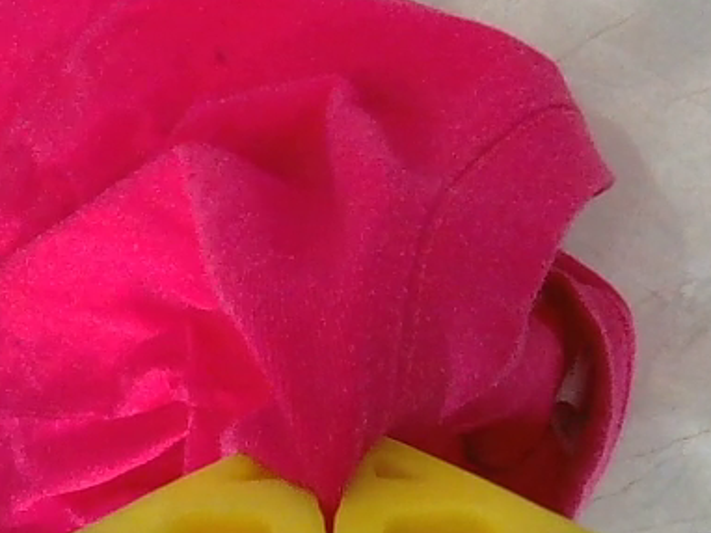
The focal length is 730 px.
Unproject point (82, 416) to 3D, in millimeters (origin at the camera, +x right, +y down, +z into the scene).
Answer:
(-118, 64, 316)

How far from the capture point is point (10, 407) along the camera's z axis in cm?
33.4

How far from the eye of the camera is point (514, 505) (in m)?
0.07

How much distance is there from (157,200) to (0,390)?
0.443ft

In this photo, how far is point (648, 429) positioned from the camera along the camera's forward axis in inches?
9.41

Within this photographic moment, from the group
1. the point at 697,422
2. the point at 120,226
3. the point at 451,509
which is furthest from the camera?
the point at 120,226

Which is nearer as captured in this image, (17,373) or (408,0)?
(408,0)

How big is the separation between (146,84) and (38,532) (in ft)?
0.68

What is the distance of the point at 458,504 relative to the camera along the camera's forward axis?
0.07 metres

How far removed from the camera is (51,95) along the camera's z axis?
1.068ft

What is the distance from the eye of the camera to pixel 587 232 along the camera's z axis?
247mm

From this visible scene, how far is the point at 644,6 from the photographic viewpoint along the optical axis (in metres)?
0.24

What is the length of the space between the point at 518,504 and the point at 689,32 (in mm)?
204

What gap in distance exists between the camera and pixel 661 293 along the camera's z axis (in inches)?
9.29

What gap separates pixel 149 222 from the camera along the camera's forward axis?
0.28 meters

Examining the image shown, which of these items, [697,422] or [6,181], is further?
[6,181]

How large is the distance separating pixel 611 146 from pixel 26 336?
25.7 centimetres

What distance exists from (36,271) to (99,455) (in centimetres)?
8.4

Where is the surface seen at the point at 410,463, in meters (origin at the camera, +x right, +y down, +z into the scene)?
(0.006, 0.021, 0.083)

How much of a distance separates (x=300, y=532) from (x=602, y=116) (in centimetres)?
20.7

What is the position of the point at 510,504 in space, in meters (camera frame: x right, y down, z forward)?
(0.015, 0.023, 0.074)

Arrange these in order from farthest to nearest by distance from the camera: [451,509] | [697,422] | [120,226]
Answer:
[120,226]
[697,422]
[451,509]

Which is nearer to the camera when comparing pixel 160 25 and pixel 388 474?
pixel 388 474
